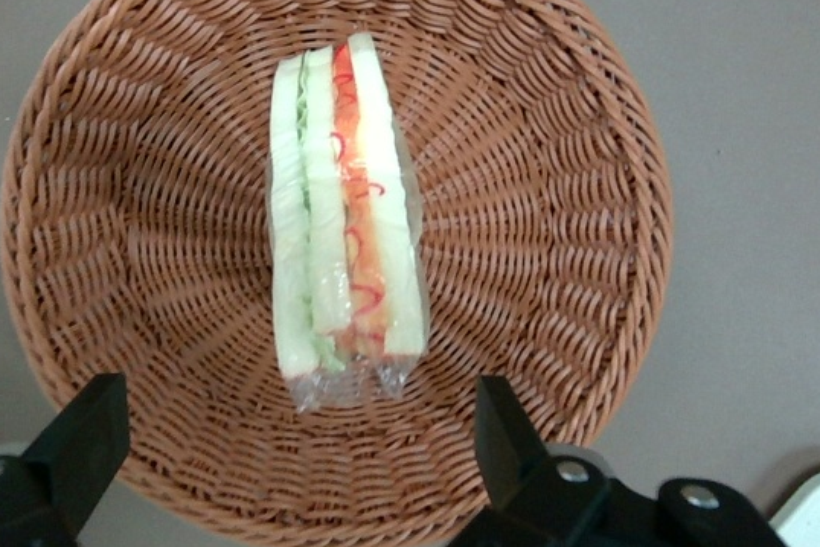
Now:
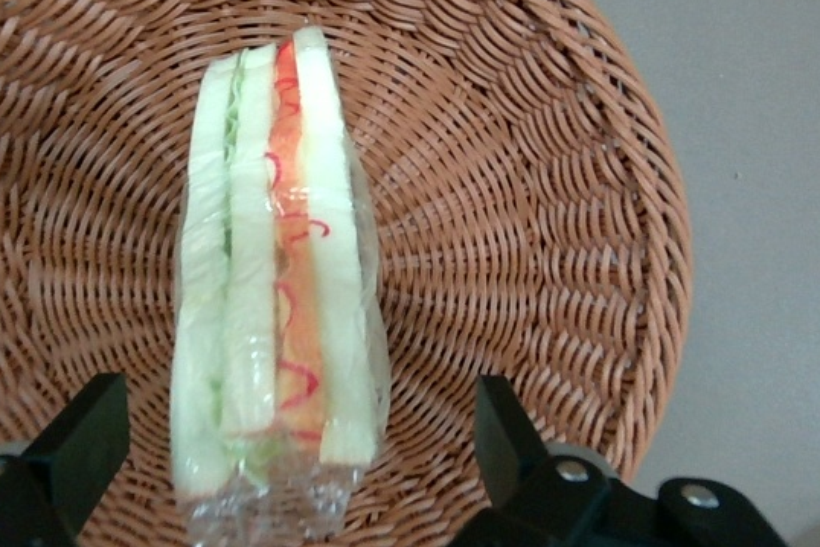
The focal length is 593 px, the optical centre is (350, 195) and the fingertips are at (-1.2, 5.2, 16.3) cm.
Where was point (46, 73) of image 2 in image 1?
[147, 72]
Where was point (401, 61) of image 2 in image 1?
[434, 59]
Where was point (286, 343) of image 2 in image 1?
[356, 270]
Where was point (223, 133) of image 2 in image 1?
[295, 118]
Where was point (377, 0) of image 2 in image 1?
[414, 9]
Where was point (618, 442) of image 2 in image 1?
[612, 368]
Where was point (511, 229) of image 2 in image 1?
[525, 197]
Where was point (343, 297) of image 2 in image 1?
[397, 238]
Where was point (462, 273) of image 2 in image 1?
[485, 233]
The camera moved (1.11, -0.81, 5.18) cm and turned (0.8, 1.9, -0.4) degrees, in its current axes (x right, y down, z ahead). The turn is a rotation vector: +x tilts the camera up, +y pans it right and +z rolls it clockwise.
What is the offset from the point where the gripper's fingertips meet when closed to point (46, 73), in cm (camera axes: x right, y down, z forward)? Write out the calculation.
Same point in image 1: (147, 72)
Lens distortion: small
With the camera's turn undone = (147, 72) rotated by (-0.8, -1.9, 0.4) degrees = (126, 78)
Parallax in x = 126 - 46 = 80 px
Pixels from centre = 126 - 350 = -224 px
Depth = (focal length · move right - pixels from centre · move ahead) / parallax = (593 · 1.11 - (-224) · 5.18) / 80 = (658.23 - (-1160.32)) / 80 = 1818.55 / 80 = 22.7 cm
Right of the camera = (x - centre x) · depth / focal length = (46 - 350) · 22.7 / 593 = -11.6 cm
Down from the camera = (y - centre y) · depth / focal length = (73 - 195) · 22.7 / 593 = -4.7 cm
Offset = (right, down, depth) - fingertips = (-11.6, -4.7, 22.7) - (-1.2, 5.2, 16.3) = (-10.4, -9.9, 6.4) cm
Between the fingers? no
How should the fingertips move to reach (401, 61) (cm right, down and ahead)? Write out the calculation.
Same point in image 1: (434, 59)
Lens distortion: small
With the camera's turn undone = (434, 59) rotated by (-0.8, -1.9, 0.4) degrees = (415, 69)
Parallax in x = 415 - 401 = 14 px
Pixels from centre = 415 - 350 = 65 px
Depth = (focal length · move right - pixels from centre · move ahead) / parallax = (593 · 1.11 - 65 · 5.18) / 14 = (658.23 - 336.7) / 14 = 321.53 / 14 = 23.0 cm
Right of the camera = (x - centre x) · depth / focal length = (401 - 350) · 23.0 / 593 = 2.0 cm
Down from the camera = (y - centre y) · depth / focal length = (61 - 195) · 23.0 / 593 = -5.2 cm
Offset = (right, down, depth) - fingertips = (2.0, -5.2, 23.0) - (-1.2, 5.2, 16.3) = (3.2, -10.4, 6.7) cm
Between the fingers? no
